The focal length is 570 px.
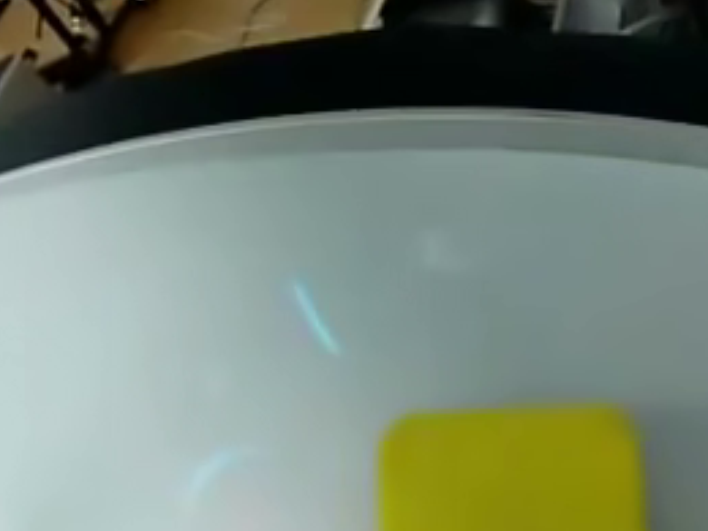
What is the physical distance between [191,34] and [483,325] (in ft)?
5.765

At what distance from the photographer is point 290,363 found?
14.9 centimetres

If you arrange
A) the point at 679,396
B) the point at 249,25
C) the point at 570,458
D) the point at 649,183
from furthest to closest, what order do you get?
the point at 249,25
the point at 649,183
the point at 679,396
the point at 570,458

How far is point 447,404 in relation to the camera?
13.0cm

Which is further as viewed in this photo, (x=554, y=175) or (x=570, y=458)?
(x=554, y=175)

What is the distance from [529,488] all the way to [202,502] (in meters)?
0.093

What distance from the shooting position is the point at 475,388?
13.0 centimetres

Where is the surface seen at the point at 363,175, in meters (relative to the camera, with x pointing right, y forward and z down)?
(0.002, 0.168, -0.026)

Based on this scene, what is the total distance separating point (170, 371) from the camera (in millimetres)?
161

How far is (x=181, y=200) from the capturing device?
0.190 metres

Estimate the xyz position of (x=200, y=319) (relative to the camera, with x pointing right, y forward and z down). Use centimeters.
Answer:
(-4.5, 16.5, 1.4)

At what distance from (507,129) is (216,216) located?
92mm

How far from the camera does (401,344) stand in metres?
0.141

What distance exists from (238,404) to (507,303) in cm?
7.5

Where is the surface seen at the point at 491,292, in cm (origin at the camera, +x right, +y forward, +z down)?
(3.4, 13.9, 0.7)

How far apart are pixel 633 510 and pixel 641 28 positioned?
893 mm

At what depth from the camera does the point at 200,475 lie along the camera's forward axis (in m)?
0.143

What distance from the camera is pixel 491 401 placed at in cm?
12.7

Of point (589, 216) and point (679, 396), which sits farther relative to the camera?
point (589, 216)

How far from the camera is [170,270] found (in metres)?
0.177

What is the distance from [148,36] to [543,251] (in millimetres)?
1927

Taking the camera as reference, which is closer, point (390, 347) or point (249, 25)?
point (390, 347)

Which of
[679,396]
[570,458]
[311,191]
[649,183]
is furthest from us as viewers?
[311,191]
